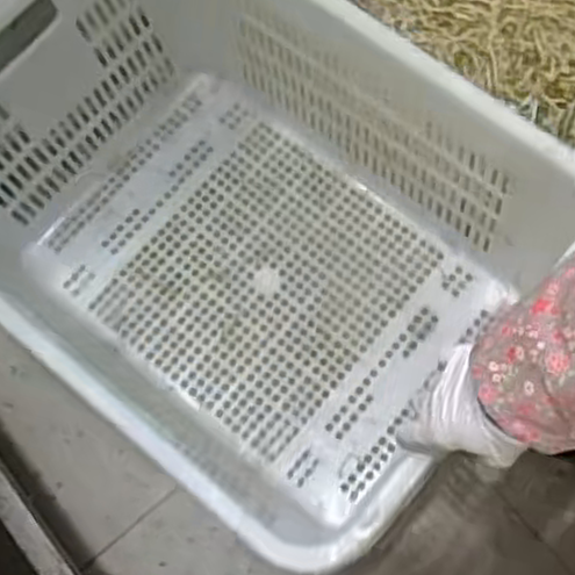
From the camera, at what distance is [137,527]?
1.042 metres

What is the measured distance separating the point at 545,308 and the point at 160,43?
732 mm

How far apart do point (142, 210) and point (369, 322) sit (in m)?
0.318

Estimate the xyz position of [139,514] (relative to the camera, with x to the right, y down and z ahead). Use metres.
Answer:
(-0.170, 0.265, 1.047)

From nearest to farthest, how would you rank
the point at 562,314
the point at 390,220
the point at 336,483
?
the point at 562,314
the point at 336,483
the point at 390,220

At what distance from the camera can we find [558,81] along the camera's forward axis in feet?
3.582

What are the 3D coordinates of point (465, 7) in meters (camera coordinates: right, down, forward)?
(0.238, -0.375, 1.154)

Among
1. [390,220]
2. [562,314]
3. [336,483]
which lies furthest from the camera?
[390,220]

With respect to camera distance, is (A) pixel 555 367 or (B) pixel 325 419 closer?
(A) pixel 555 367

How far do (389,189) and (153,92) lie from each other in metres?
0.330

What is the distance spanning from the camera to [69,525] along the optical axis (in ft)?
3.397

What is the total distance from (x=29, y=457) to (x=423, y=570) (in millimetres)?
477

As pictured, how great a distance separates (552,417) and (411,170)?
0.537 m

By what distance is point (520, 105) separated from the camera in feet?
3.579

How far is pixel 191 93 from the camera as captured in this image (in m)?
1.141

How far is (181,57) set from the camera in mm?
1101

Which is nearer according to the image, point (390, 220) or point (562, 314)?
point (562, 314)

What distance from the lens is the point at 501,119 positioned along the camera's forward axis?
774 millimetres

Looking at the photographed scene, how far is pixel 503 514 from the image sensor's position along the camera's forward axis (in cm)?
101.4

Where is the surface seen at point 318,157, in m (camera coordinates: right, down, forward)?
(0.040, -0.163, 1.100)

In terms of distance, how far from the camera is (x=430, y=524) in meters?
1.019

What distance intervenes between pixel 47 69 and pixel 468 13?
0.545 meters
